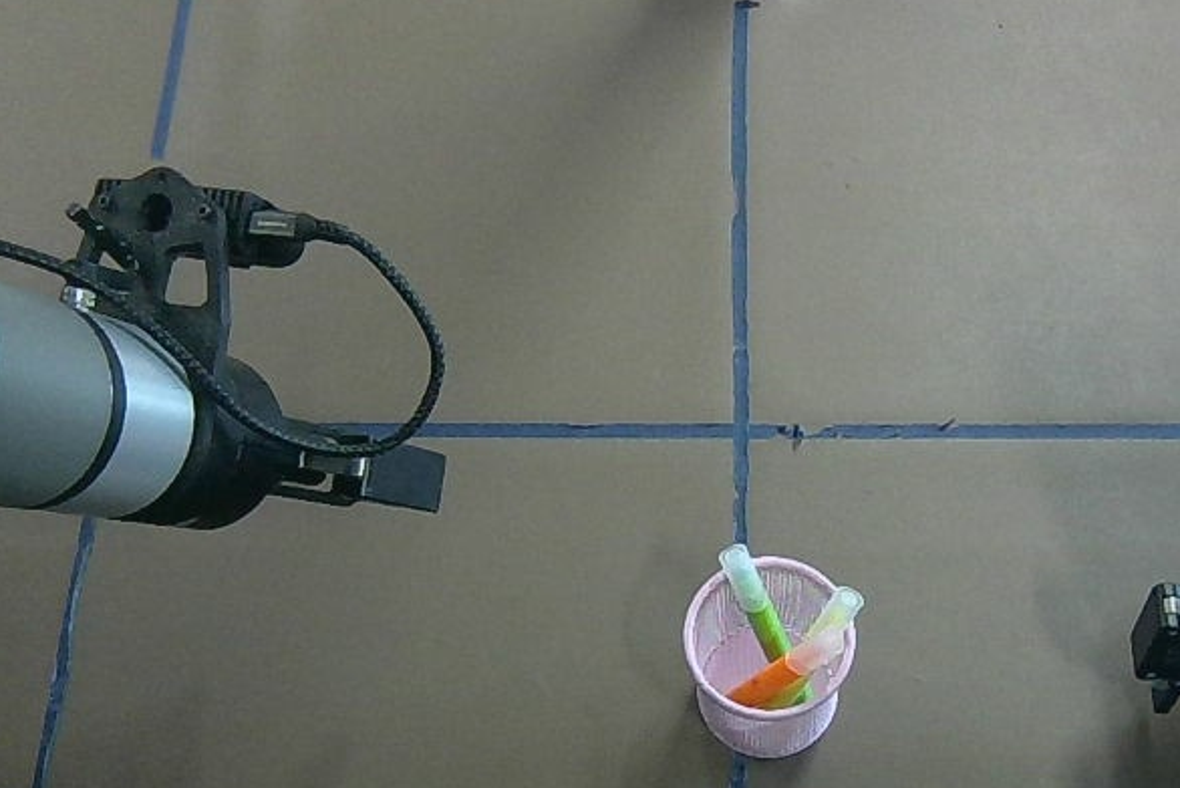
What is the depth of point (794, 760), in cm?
82.4
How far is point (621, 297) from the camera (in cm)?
93.6
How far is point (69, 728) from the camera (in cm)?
82.5
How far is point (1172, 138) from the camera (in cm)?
98.1
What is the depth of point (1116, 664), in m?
0.84
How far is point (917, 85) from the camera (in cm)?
99.1
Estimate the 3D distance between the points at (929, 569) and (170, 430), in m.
0.47
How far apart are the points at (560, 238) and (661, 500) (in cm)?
20.5
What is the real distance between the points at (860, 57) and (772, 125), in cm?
8.8
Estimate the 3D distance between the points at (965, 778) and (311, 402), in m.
0.48
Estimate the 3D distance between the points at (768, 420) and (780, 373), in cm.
3.6
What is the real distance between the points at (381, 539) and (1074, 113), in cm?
55.6
